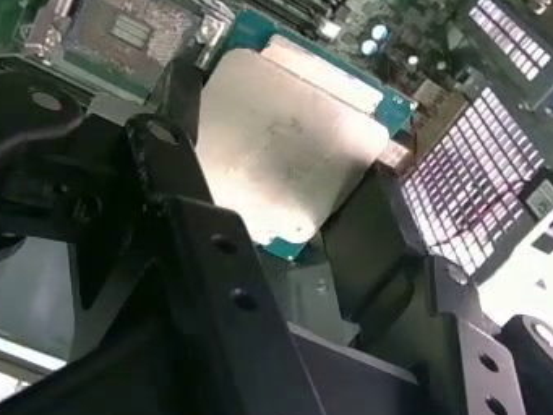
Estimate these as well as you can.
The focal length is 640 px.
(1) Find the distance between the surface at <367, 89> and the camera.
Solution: 5.5in
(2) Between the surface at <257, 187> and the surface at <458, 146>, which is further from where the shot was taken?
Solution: The surface at <458, 146>
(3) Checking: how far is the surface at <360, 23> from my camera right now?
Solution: 13.3in
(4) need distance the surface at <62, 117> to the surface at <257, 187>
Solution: 2.3in
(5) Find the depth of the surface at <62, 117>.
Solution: 3.9in
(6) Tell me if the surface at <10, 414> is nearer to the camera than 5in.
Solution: Yes
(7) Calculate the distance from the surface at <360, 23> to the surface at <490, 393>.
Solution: 10.9in
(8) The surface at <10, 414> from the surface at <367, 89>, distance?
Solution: 4.0in
